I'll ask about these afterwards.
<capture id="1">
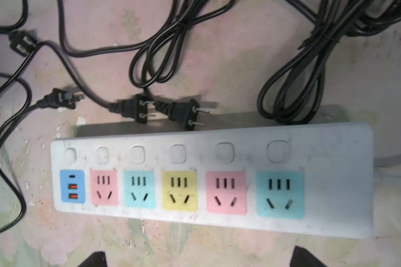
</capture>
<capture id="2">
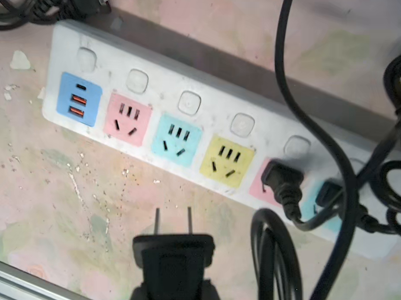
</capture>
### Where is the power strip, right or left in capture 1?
Right.

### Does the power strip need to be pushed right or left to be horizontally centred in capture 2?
Right.

